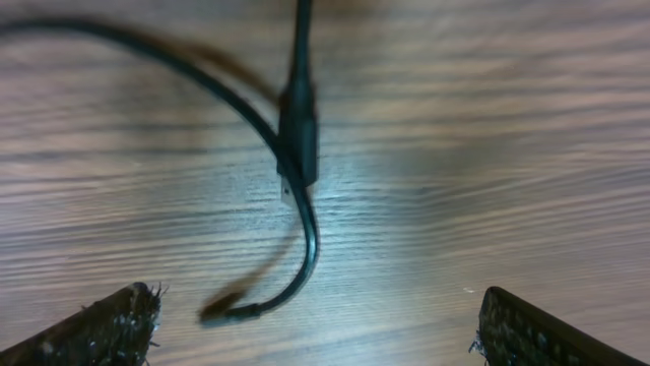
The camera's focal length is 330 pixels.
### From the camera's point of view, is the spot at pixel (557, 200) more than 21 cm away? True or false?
False

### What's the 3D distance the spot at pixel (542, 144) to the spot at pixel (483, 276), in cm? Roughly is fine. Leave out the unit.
7

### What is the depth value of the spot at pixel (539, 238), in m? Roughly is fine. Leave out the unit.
0.15

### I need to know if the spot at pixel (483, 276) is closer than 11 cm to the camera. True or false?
False

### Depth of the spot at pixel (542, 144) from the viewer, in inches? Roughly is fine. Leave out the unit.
5

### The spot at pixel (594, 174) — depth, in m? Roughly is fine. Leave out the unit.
0.13

